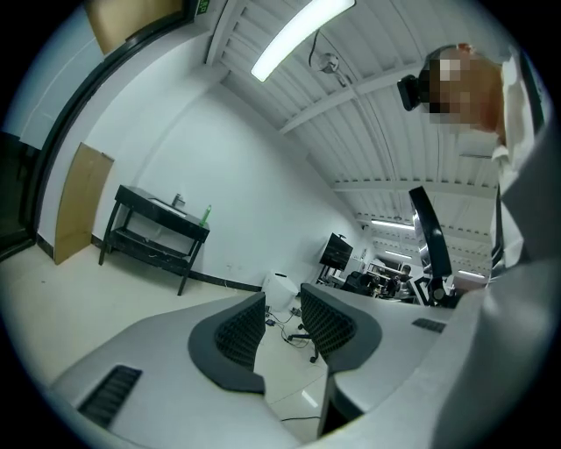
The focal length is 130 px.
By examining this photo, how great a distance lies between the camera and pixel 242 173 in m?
1.817

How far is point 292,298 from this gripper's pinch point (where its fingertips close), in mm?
2111

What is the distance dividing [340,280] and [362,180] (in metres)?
2.530

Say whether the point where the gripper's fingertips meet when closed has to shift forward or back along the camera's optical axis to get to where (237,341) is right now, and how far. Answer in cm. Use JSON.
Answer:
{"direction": "back", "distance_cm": 4.7}

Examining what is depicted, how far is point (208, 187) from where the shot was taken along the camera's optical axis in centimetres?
159.2

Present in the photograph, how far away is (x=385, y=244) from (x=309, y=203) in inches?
173.62

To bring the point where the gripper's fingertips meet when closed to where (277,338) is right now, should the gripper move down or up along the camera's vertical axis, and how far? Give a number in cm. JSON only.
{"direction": "down", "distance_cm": 130.1}

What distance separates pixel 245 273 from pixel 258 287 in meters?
0.417

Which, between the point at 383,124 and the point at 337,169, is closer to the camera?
the point at 383,124

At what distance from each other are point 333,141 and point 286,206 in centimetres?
139.6

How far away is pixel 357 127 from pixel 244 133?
163.8 centimetres

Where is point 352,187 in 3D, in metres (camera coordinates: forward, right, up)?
(2.647, 1.550, 0.775)

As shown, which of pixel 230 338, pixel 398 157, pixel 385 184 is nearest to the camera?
pixel 230 338

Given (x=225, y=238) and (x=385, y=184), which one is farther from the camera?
(x=385, y=184)

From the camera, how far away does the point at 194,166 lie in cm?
144.3

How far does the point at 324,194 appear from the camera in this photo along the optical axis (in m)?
2.903

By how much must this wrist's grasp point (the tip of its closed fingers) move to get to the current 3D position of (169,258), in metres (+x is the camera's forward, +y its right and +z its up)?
(1.025, -1.197, -0.326)

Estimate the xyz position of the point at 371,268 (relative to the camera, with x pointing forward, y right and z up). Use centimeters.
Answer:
(504.6, 394.9, -204.6)

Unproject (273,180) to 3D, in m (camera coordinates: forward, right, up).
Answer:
(2.113, -0.144, 0.697)

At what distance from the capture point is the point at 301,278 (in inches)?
112.93

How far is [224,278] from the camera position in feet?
6.202

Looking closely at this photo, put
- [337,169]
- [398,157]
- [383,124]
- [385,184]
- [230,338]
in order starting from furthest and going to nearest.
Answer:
[337,169] > [385,184] > [398,157] > [383,124] > [230,338]

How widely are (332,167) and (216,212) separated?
7.872ft

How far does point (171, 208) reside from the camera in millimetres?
1276

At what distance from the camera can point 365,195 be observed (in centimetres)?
289.2

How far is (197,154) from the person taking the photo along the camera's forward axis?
1.438 metres

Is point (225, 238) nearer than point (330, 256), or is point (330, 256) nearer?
point (225, 238)
